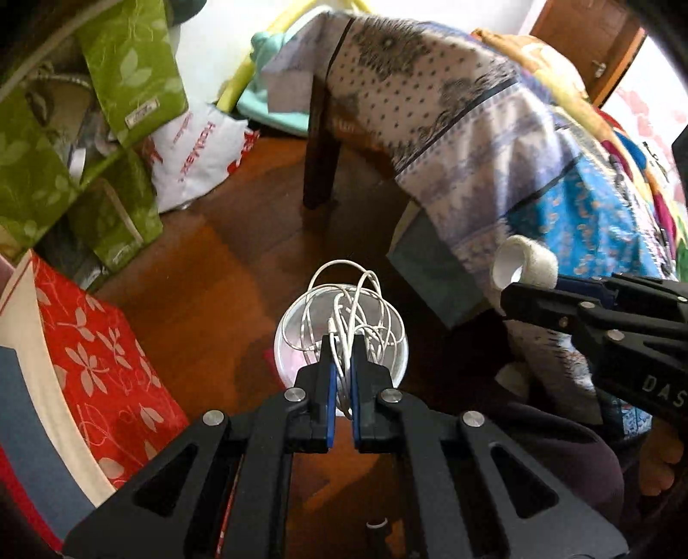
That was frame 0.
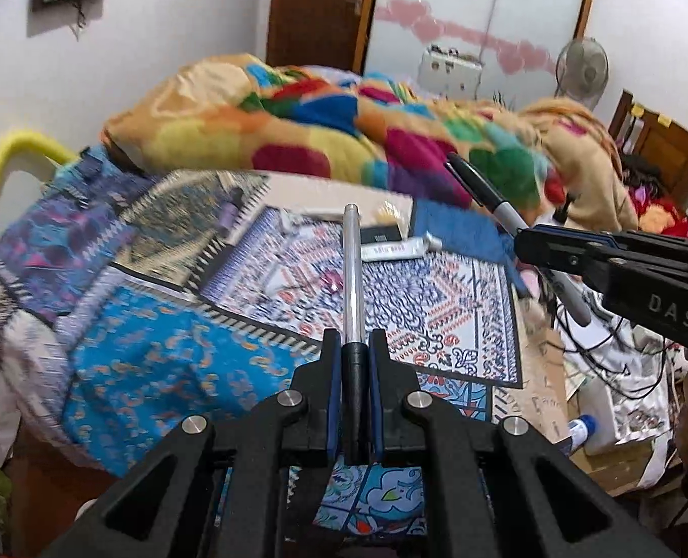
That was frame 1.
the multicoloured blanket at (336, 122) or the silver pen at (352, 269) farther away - the multicoloured blanket
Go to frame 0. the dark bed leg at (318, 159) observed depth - 49.1 centimetres
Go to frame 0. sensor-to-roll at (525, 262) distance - 11.1 centimetres
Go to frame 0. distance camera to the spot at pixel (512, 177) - 21.2 centimetres
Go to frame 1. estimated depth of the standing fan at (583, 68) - 103.4 centimetres
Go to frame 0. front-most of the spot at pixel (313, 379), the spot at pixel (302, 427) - the spot at pixel (302, 427)
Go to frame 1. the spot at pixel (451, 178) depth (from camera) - 47.5 centimetres
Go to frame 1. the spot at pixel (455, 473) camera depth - 5.3 centimetres
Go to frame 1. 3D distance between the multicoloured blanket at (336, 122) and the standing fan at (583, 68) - 168.1 centimetres
